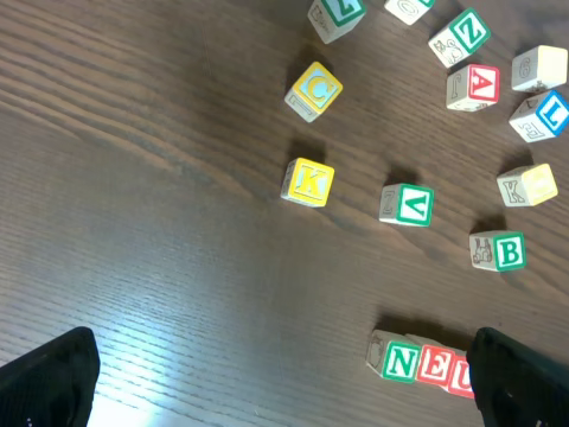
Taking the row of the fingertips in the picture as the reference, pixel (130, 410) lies below it.
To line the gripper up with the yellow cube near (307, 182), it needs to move 0.8 in to the right.
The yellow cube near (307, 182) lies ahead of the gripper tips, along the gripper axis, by 7.8 in.
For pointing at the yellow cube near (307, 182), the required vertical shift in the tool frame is down.
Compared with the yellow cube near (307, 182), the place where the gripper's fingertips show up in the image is lower.
